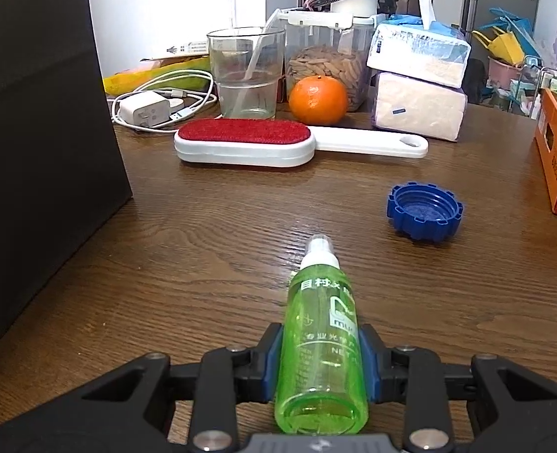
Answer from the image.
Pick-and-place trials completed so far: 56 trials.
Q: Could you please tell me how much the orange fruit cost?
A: Sorry, the photo can't show its price.
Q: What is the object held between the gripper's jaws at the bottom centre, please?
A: A green spray bottle
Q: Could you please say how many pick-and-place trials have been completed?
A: 56 trials
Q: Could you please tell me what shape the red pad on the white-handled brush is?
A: The red pad is a long oval with rounded ends.
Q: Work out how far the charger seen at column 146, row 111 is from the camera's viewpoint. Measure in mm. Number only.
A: 408
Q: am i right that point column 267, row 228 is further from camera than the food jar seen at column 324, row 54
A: No.
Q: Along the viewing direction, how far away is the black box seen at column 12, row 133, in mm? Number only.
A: 178
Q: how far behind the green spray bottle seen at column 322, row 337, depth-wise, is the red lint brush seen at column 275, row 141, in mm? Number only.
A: 190
